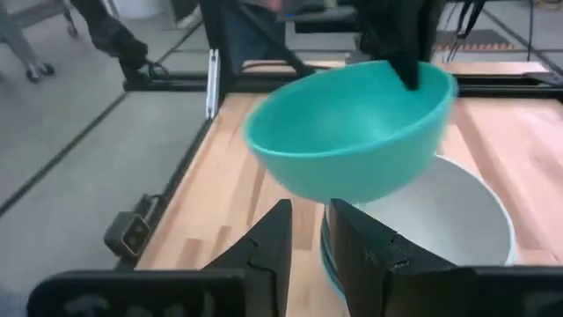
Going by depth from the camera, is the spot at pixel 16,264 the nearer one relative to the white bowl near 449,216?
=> No.
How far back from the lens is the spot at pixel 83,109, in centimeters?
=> I'd estimate 226.4 centimeters.
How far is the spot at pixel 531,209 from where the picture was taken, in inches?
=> Close to 16.2 inches.
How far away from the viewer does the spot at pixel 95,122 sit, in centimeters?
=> About 211.7 centimeters from the camera.
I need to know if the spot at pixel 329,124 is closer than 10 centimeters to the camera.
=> No.
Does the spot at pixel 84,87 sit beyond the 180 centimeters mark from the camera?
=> Yes.
